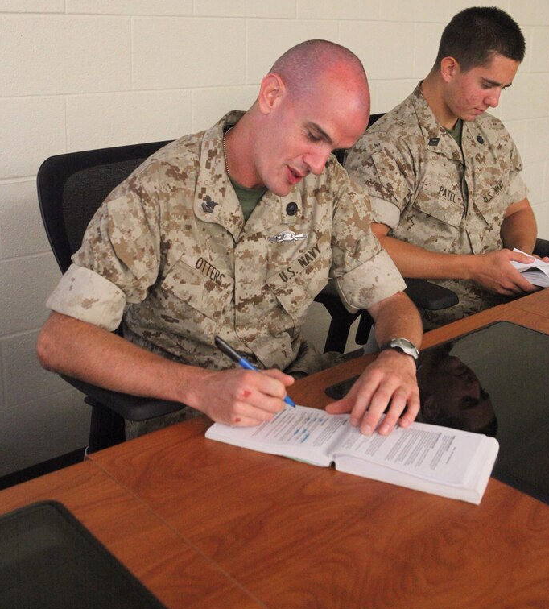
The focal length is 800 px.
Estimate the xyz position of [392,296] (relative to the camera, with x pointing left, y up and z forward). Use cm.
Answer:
(-25, 2, 172)

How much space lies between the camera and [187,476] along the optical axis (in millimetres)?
1110

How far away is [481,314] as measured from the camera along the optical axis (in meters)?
1.78

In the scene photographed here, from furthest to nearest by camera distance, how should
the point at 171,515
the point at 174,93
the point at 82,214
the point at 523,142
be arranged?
the point at 523,142 > the point at 174,93 > the point at 82,214 > the point at 171,515

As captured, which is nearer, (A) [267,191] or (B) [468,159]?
(A) [267,191]

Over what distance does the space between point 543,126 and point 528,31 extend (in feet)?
1.48

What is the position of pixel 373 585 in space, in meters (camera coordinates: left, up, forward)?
(-0.11, -0.31, 0.90)

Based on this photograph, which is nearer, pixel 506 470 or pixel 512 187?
pixel 506 470

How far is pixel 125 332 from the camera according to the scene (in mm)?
1652

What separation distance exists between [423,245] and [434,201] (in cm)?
13

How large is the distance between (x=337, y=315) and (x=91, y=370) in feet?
2.65

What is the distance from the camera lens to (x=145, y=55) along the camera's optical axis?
2.21m

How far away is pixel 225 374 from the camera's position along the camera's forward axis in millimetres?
1261

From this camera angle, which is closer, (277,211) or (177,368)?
(177,368)

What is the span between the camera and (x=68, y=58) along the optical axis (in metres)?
2.06

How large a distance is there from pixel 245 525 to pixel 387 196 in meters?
1.32

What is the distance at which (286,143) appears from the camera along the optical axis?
1.45 m

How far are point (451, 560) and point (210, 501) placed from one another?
12.4 inches

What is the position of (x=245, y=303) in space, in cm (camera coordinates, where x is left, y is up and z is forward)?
(6, 0, 164)

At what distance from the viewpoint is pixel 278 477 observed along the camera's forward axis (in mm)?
1110

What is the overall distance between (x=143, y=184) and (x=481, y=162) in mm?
1263

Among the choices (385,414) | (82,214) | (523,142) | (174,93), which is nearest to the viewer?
(385,414)

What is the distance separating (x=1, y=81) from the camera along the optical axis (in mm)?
1947
